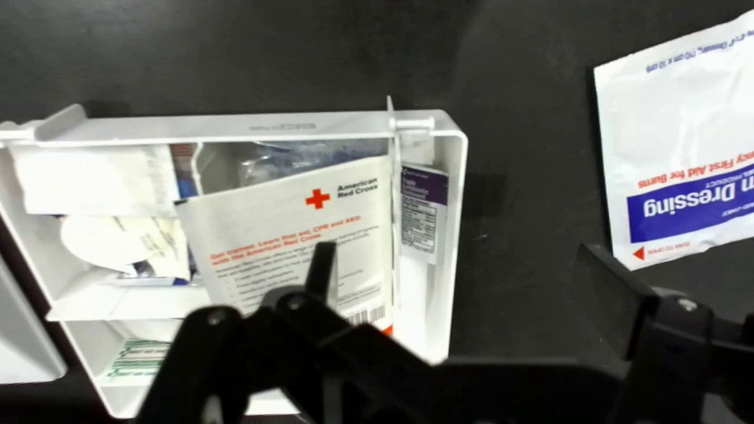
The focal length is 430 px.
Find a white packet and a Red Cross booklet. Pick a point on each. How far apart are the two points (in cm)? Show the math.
White packet: at (96, 183), depth ≈ 21.0 cm
Red Cross booklet: at (283, 218), depth ≈ 20.7 cm
Offset in the image plane ≈ 9.2 cm
Depth offset = 21.0 - 20.7 = 0.3 cm
Straight-line distance = sqrt(offset in the image plane^2 + depth offset^2) = sqrt(9.2^2 + 0.3^2) = 9.2 cm
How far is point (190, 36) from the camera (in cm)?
20.9
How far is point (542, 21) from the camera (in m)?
0.208
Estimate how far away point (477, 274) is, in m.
0.287
